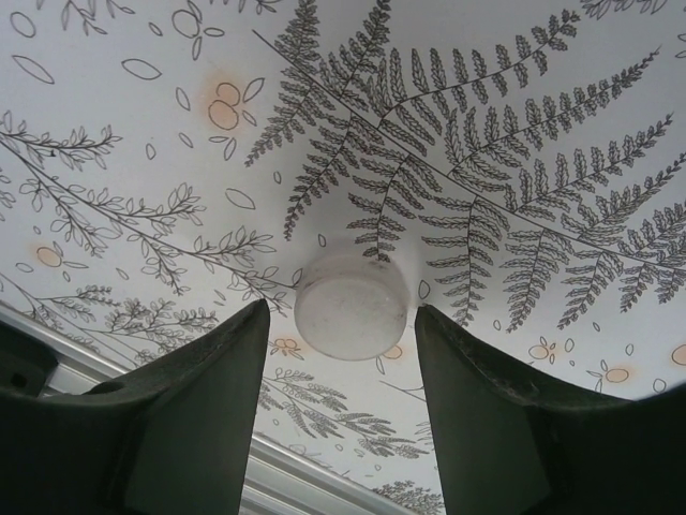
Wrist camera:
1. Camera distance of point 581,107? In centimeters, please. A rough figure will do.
Around 11cm.
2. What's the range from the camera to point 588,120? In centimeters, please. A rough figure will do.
The depth is 11cm.
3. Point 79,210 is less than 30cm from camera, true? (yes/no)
yes
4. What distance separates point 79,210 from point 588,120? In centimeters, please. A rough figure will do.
approx 16cm
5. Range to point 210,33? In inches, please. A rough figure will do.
It's 4in away.
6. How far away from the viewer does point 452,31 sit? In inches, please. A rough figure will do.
It's about 4in away.
